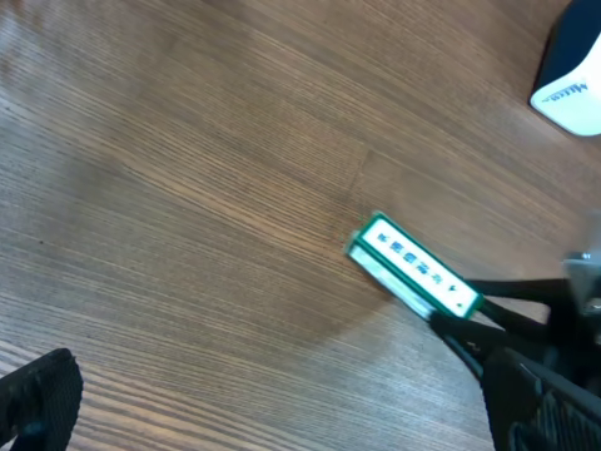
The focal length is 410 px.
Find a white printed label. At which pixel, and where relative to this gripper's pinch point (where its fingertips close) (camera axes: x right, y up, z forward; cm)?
[415, 266], offset (8.3, 0.6, 18.8)

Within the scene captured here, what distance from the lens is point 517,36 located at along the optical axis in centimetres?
39.2

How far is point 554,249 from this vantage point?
1.309ft

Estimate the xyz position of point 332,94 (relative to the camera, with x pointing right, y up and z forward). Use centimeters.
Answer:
(2.4, 10.2, 31.7)

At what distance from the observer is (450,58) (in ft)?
1.184

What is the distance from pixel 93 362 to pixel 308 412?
15.4cm

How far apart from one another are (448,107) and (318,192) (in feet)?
0.484

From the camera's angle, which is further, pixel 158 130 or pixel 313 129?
pixel 313 129

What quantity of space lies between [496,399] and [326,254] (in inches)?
8.66

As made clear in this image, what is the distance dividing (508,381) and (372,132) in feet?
0.870

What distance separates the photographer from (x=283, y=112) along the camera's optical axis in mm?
301

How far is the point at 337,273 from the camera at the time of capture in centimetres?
31.2

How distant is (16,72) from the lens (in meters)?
0.239

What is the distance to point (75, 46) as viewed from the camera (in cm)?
25.1

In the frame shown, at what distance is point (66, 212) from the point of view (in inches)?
9.67

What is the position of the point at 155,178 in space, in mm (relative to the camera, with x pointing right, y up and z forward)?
(-96, 31, 266)

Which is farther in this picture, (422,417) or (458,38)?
(458,38)

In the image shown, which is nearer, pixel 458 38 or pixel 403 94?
pixel 403 94
